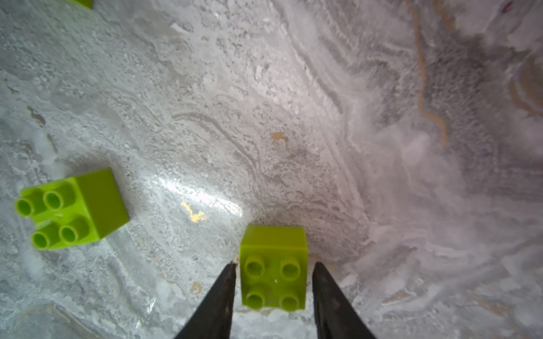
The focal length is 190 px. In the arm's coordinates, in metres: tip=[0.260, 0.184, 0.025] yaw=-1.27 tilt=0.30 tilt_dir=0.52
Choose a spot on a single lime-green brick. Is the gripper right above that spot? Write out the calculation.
Single lime-green brick: at (273, 267)
Spot straight below the gripper: (272, 274)
Gap right in the image ≈ 0.001 m
Gap up in the image ≈ 0.009 m
Image right, in the arm's axes = (cos(yaw), sin(yaw)) = (cos(-1.27), sin(-1.27)) = (0.296, -0.955)
Image up, in the arm's axes = (-sin(yaw), cos(yaw)) = (0.955, 0.296)
Move = gap right · image right + gap up · image up = 0.001 · (0.296, -0.955) + 0.009 · (0.955, 0.296) = (0.009, 0.002) m
New position = tip + move = (0.260, 0.184) + (0.009, 0.002) = (0.269, 0.186) m
Distance to move = √(0.009² + 0.002²) = 0.009 m
Lined up (within 0.02 m)? 0.009 < 0.02, so yes
